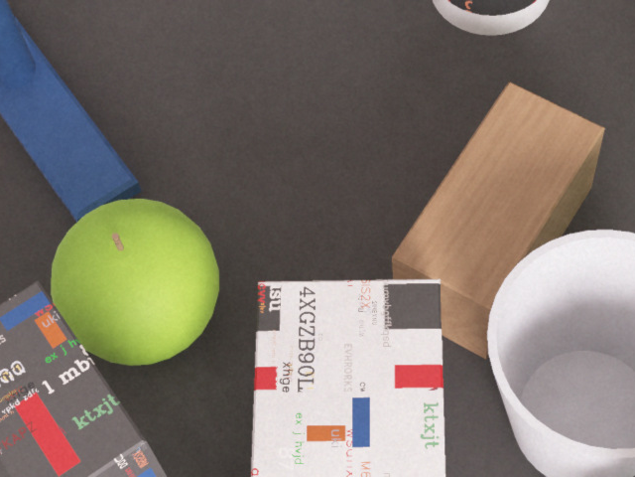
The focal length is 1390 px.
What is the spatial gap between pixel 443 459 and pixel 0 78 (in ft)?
0.883

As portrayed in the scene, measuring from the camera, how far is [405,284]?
48.8 centimetres

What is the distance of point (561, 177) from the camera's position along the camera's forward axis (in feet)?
1.734

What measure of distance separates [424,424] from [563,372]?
0.099 m

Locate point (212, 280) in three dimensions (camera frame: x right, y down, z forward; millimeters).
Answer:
(-40, 16, 535)

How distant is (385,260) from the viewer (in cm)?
57.4

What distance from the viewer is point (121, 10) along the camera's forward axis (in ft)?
2.099

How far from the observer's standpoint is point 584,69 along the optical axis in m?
0.609

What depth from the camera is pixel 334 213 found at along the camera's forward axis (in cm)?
58.6

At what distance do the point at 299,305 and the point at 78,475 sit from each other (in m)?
0.162

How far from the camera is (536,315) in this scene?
1.677ft

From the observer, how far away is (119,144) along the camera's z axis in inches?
23.94

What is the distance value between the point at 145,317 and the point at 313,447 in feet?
0.297

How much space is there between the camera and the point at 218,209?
1.937 ft

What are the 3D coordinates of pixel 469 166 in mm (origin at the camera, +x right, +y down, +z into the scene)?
(59, -28, 533)

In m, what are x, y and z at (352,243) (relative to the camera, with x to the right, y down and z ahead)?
(0.015, 0.002, 0.579)

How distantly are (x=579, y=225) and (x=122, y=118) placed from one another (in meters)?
0.204

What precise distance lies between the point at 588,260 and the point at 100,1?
27.3cm
